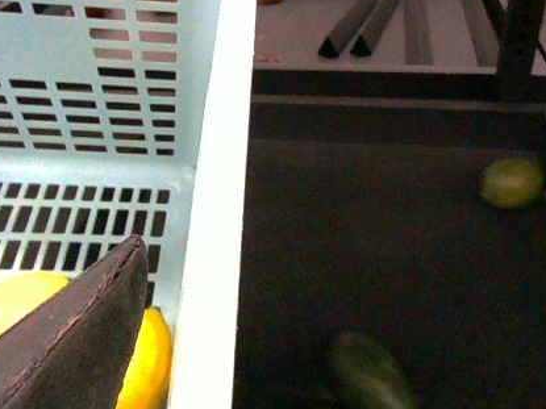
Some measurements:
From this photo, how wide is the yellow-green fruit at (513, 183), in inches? 3.3 in, roughly.
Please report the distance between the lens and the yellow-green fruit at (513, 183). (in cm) Estimated at 69.2 cm.
